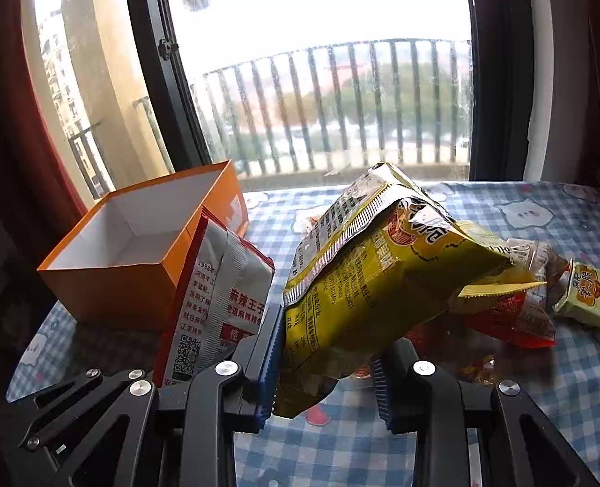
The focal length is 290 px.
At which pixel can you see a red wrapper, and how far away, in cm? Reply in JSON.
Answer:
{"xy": [518, 318], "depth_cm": 21.0}

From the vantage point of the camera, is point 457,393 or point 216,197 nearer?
point 457,393

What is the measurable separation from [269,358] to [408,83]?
2.182ft

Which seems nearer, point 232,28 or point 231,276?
point 231,276

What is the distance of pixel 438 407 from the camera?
58mm

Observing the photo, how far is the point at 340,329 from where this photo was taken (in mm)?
83

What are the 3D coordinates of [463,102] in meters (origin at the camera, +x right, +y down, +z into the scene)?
(0.376, -0.334, 0.536)

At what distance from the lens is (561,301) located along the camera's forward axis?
217 mm

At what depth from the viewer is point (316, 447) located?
19.9cm

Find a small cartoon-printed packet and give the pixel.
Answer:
[593,297]

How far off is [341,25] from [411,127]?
0.297 metres

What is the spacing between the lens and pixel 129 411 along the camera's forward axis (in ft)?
0.187

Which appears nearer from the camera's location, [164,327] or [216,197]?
[164,327]

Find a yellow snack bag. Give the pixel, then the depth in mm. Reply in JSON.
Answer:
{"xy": [373, 280], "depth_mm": 78}

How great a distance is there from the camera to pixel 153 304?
29.2 centimetres

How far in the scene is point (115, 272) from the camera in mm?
266

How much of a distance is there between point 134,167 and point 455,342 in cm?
278.1

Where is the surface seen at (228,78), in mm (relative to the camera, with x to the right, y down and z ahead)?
(-189, -417, 632)

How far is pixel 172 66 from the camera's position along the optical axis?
1.948 feet

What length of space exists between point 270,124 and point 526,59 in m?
0.635
